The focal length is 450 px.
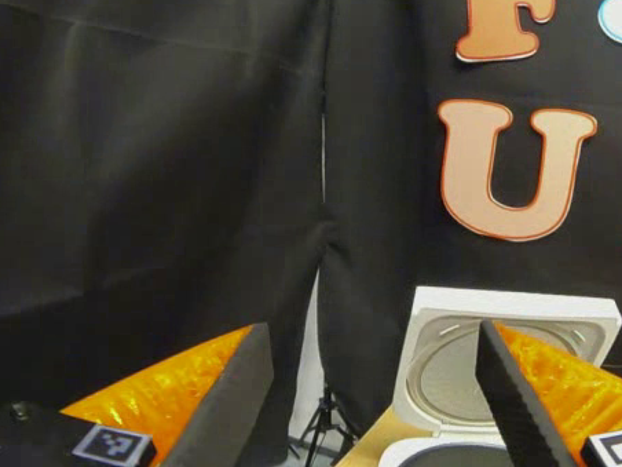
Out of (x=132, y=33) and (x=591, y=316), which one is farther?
(x=132, y=33)

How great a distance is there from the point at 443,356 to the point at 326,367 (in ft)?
2.744

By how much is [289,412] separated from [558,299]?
3.742ft

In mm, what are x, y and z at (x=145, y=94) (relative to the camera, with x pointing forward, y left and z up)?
(603, 258, 224)

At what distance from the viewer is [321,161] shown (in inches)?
41.97

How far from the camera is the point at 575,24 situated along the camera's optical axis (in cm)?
67.3

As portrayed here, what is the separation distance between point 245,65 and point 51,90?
16.43 inches

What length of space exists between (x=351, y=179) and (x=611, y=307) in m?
0.740

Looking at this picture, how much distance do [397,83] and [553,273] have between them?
2.003 feet

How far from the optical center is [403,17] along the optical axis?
0.911m

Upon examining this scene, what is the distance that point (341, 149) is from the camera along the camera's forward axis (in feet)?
3.431

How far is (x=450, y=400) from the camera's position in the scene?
0.505 m

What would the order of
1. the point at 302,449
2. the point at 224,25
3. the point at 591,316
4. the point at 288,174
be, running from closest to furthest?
the point at 591,316, the point at 224,25, the point at 288,174, the point at 302,449

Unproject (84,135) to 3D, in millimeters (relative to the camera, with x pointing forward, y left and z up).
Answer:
(527, 310, 132)

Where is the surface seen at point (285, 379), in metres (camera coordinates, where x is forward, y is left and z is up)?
(1.272, 0.087, -0.505)

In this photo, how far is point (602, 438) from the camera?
7.2 cm

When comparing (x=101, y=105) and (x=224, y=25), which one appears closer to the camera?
(x=101, y=105)

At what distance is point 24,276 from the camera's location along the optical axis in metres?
0.486

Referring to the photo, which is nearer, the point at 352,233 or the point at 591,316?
the point at 591,316

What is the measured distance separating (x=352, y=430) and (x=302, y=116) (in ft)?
3.646

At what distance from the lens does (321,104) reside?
3.363 feet

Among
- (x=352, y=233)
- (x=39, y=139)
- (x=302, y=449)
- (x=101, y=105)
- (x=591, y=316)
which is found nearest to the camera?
(x=591, y=316)

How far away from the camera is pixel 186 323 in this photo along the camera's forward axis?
809 mm
